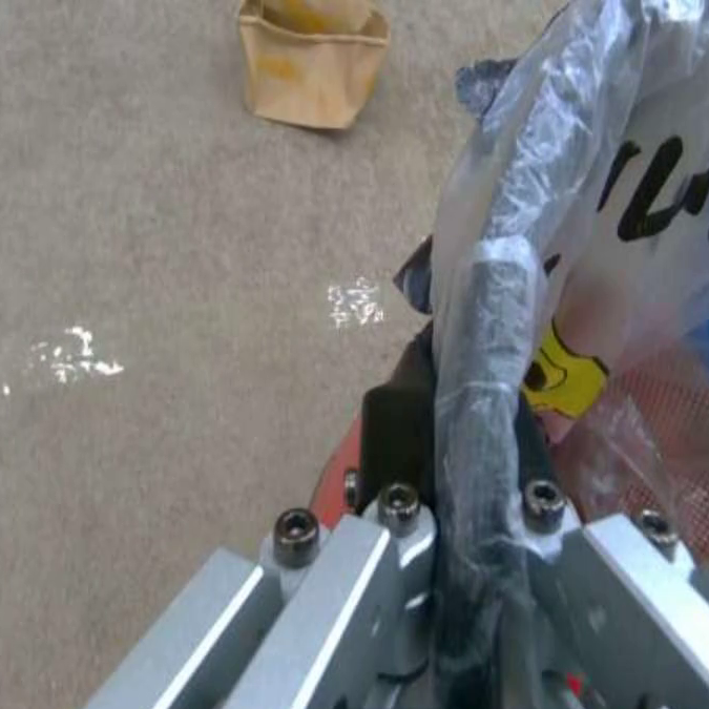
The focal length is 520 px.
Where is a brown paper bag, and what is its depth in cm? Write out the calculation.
Location: (308, 80)
Edge pixels: (245, 60), (377, 71)
Span in the image = sqrt((377 - 245)^2 + (71 - 60)^2) = 132 px
True span: about 14.4 cm
Distance from the camera = focal length * true span / span in the image = 520 * 14.4 / 132 = 56.7 cm
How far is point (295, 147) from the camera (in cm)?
58.4
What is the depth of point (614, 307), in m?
0.173
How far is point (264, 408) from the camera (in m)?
0.477
